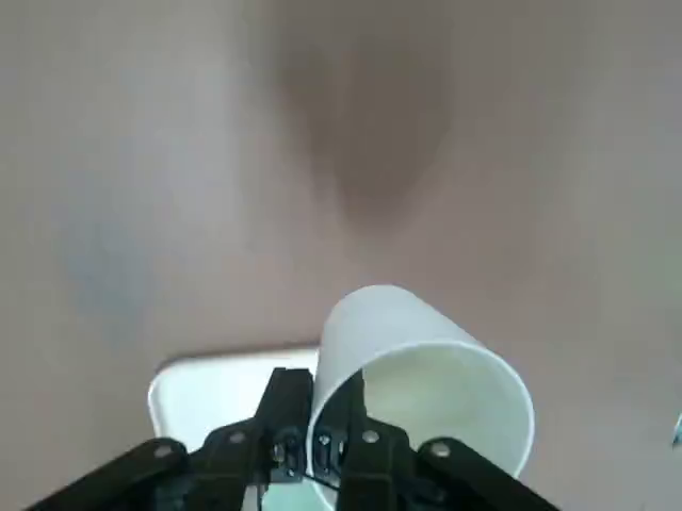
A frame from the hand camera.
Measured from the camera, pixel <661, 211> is 36.4cm away.
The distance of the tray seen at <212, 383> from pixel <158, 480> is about 28.7cm.
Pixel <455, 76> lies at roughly 28.7cm from the camera.
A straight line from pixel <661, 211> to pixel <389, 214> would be 25.1cm long.
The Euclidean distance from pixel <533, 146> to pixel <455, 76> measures 8.6cm.
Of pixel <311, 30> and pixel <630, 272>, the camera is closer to pixel <311, 30>.
